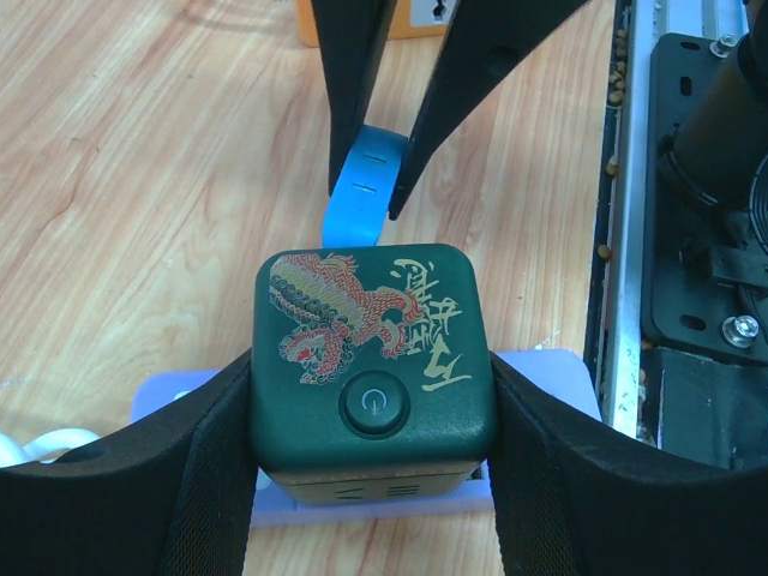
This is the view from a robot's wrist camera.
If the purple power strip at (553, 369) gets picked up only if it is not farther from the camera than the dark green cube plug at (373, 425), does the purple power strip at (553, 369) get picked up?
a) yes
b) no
b
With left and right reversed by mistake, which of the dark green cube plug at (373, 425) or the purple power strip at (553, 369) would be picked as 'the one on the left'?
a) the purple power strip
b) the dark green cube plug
a
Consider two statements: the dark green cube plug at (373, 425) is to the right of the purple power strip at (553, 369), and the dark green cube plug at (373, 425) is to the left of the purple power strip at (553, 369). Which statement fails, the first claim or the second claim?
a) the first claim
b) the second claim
a
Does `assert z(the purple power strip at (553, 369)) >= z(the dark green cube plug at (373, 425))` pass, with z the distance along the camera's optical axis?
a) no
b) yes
b
